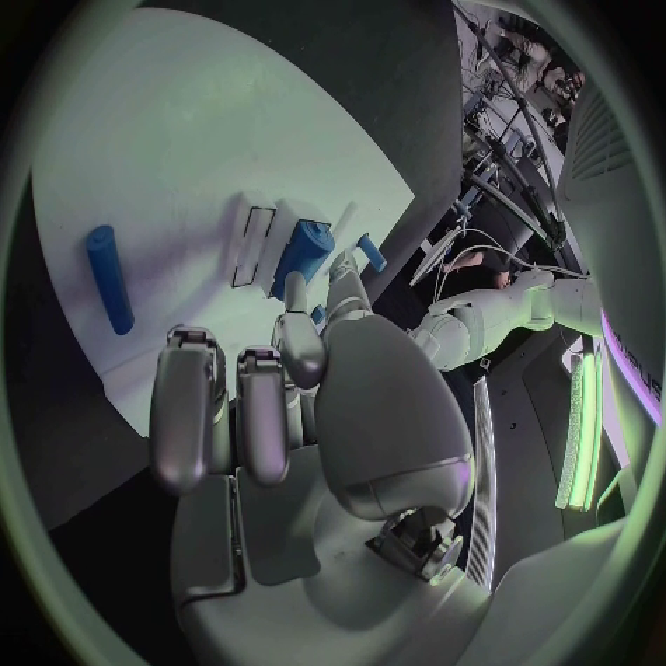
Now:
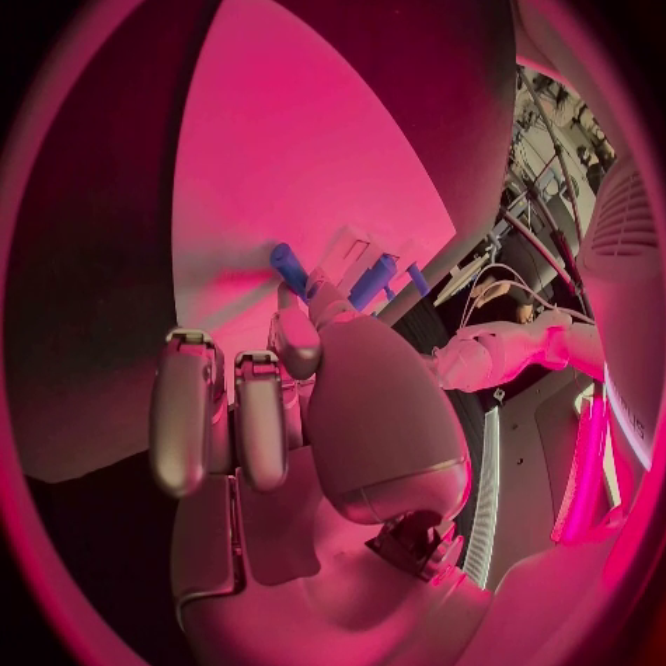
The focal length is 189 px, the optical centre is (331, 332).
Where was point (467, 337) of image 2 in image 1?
[441, 311]
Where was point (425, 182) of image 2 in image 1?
[348, 125]
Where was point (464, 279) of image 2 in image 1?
[438, 255]
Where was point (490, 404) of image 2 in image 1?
[477, 374]
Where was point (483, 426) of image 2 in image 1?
[472, 398]
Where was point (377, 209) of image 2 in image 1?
[283, 165]
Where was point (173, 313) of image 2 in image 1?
[78, 336]
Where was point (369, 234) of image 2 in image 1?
[282, 200]
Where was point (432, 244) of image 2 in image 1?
[385, 211]
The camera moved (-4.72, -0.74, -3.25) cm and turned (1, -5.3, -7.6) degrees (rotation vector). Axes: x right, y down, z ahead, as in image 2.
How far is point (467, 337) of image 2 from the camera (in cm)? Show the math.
In image 1: (441, 311)
Lens distortion: too large to triangulate
Depth by eye ≈ 35.7 cm
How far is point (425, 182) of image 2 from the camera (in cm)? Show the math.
In image 1: (348, 125)
Lens distortion: too large to triangulate
Depth by eye ≈ 13.8 cm
